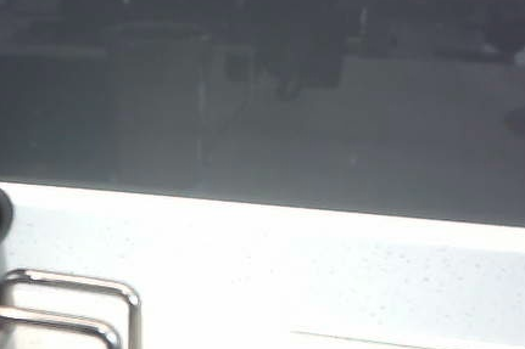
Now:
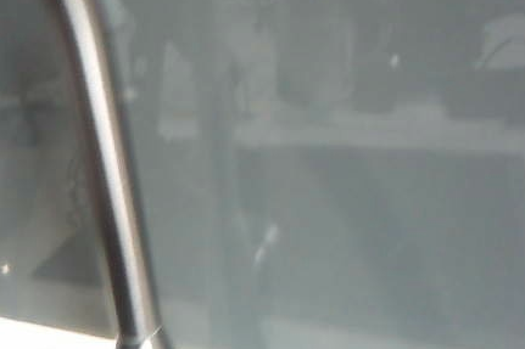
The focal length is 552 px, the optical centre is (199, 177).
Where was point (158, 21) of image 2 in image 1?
out of view
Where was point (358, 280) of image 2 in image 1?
out of view
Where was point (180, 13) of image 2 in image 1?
out of view
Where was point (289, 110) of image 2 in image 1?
out of view
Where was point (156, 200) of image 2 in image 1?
out of view
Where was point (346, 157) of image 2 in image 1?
out of view
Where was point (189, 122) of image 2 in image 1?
out of view
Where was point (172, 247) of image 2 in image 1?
out of view
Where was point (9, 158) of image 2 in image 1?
out of view
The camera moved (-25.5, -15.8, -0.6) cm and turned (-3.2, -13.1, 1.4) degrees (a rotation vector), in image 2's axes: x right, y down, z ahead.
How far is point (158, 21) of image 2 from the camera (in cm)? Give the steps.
In image 1: out of view, so can't triangulate
Depth by eye ≈ 28.4 cm
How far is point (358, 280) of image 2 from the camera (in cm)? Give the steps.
In image 1: out of view, so can't triangulate
Depth by eye ≈ 31.5 cm
